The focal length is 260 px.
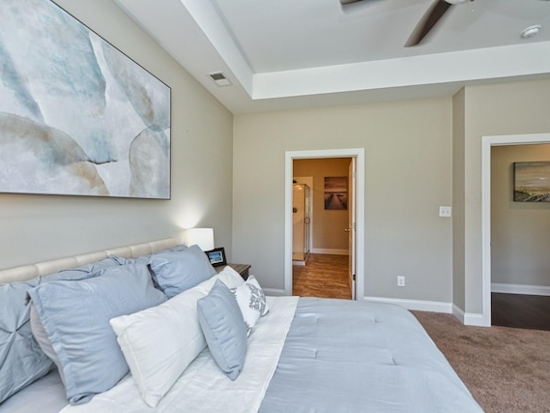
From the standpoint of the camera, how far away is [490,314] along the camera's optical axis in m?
2.89

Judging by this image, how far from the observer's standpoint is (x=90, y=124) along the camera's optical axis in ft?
4.85

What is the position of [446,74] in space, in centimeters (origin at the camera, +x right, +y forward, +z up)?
(179, 276, 138)

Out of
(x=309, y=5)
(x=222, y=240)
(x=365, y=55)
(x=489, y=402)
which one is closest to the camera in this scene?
(x=489, y=402)

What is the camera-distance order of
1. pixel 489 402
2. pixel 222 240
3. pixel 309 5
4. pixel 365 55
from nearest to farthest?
1. pixel 489 402
2. pixel 309 5
3. pixel 365 55
4. pixel 222 240

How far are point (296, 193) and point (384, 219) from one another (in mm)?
3262

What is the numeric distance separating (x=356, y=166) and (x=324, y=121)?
2.42 feet

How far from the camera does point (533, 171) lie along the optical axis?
3.76m

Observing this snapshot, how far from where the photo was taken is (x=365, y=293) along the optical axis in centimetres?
338

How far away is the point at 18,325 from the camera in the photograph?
0.93m

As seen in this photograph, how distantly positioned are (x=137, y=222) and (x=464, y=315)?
3386 millimetres

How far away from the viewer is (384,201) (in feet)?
11.0

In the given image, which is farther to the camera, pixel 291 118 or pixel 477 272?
pixel 291 118

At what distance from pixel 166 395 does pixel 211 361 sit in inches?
9.3

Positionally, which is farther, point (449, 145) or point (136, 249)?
point (449, 145)

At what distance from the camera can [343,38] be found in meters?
2.50

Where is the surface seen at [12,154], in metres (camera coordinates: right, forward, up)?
(-1.14, 1.14, 0.23)

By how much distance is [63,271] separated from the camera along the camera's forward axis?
121cm

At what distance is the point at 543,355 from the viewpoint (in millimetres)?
2258

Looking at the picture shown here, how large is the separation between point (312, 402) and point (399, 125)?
3.25 metres

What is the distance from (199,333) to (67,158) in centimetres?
111

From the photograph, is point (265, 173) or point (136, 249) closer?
point (136, 249)

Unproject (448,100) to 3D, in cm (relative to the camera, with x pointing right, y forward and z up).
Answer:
(209, 318, 128)
